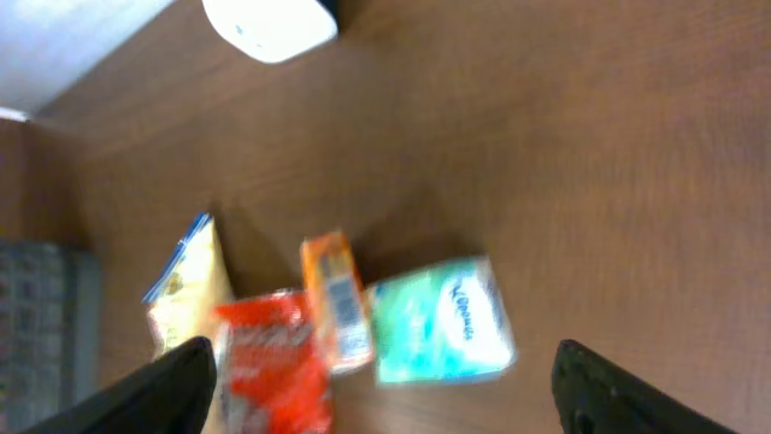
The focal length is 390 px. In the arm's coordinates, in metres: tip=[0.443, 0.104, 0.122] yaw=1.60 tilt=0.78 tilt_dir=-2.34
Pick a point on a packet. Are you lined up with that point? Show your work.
Packet: pixel (440, 321)
Going straight down, the gripper lands at: (526, 305)
Gap right in the image ≈ -0.035 m
Gap up in the image ≈ -0.008 m
Image right, in the arm's axes = (cos(yaw), sin(yaw)) = (cos(1.60), sin(1.60)) = (-0.029, 1.000)
Image up, in the arm's axes = (-sin(yaw), cos(yaw)) = (-1.000, -0.029)
Move = gap right × image right + gap up × image up = -0.035 × (-0.029, 1.000) + (-0.008) × (-1.000, -0.029) = (0.009, -0.035) m
New position = tip + move = (0.443, 0.104) + (0.009, -0.035) = (0.452, 0.069) m
Distance to move = √(0.009² + (-0.035)²) = 0.036 m
Lined up (within 0.02 m)? 0.036 ≥ 0.02, so no
